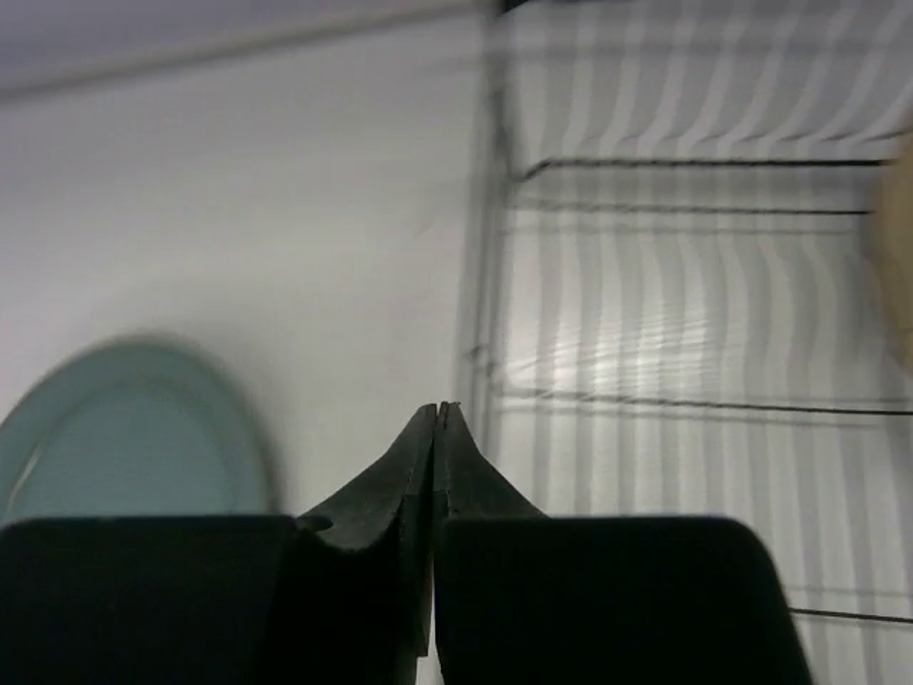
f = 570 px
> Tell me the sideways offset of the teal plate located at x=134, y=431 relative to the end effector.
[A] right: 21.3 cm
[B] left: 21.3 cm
B
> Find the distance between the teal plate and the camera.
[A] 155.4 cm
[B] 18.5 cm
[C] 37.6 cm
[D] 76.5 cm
C
